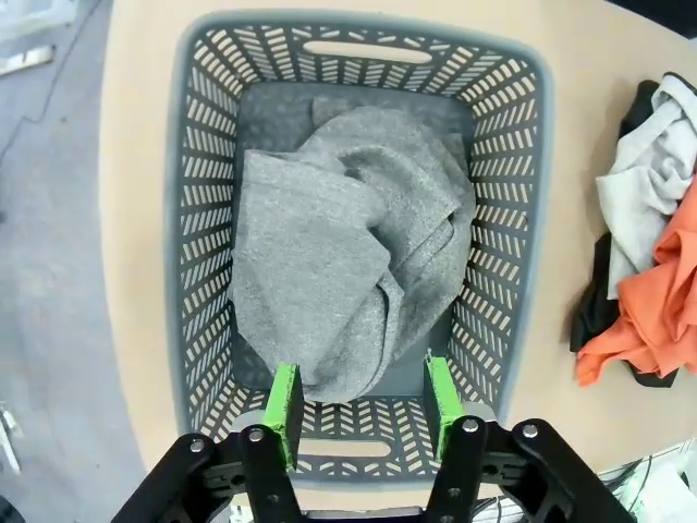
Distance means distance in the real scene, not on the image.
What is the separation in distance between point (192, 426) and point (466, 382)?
215mm

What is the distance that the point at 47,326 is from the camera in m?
1.23

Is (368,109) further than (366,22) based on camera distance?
Yes

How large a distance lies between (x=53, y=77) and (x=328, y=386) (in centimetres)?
153.9

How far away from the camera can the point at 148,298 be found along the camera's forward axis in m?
0.35

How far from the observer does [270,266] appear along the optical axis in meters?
0.25

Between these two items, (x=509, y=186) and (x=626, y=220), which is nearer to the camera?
(x=509, y=186)

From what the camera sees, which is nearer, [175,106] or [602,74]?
[175,106]

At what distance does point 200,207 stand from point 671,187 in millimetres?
393

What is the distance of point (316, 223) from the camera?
233 mm

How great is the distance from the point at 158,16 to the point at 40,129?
128.6 centimetres

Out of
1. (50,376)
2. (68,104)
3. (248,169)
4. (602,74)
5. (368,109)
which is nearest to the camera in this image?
(248,169)

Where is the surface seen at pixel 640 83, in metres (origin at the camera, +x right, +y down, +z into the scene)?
(0.292, -0.178, 0.287)

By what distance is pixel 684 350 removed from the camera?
270 mm

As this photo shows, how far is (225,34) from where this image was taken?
0.669 feet

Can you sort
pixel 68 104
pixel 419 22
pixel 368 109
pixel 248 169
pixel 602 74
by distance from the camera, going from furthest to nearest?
pixel 68 104, pixel 602 74, pixel 368 109, pixel 248 169, pixel 419 22

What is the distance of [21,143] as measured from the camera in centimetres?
109.8

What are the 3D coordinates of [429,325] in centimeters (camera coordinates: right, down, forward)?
(6.7, 5.2, 31.9)

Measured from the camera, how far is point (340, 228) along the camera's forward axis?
231 millimetres

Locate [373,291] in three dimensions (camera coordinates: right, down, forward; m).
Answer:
(0.017, 0.020, 0.266)

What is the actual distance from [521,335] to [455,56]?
7.15 inches

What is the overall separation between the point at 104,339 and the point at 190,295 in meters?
1.31

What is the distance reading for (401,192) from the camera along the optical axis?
25.8 centimetres
